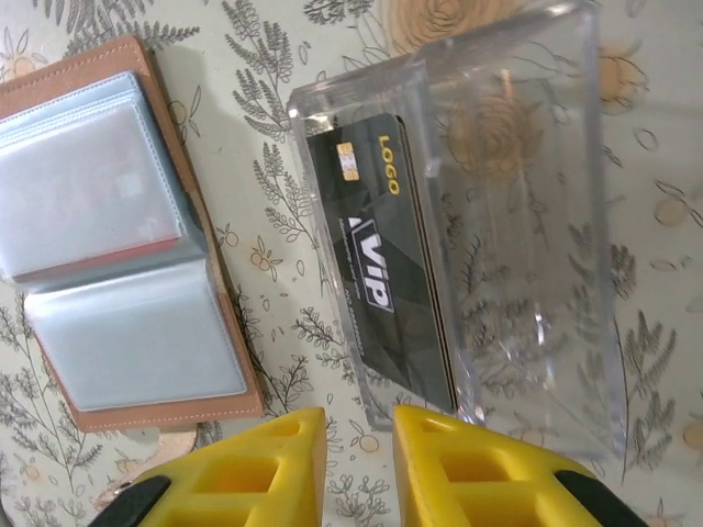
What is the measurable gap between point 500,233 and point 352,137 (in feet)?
0.219

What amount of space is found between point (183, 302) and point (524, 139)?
5.63 inches

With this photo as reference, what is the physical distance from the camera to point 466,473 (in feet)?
0.237

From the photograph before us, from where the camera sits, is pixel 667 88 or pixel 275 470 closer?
pixel 275 470

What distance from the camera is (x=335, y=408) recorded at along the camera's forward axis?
0.625 feet

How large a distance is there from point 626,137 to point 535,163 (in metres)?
0.028

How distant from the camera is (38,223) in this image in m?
0.176

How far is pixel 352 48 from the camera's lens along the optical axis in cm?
14.4

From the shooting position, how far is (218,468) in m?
0.068

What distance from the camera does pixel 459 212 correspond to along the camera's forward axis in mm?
154

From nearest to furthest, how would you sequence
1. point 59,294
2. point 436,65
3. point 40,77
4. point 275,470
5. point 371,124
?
point 275,470 < point 371,124 < point 436,65 < point 40,77 < point 59,294

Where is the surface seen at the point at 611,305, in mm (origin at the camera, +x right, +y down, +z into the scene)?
(93, 15, 154)

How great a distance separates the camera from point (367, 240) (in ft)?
0.432

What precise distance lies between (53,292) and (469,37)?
0.652ft

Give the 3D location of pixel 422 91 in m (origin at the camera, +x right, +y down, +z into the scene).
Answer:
(0.015, -0.038, 0.094)

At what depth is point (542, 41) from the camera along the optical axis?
5.24 inches

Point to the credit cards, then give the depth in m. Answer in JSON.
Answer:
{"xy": [385, 253], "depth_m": 0.126}

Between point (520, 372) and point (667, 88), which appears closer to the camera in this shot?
point (667, 88)
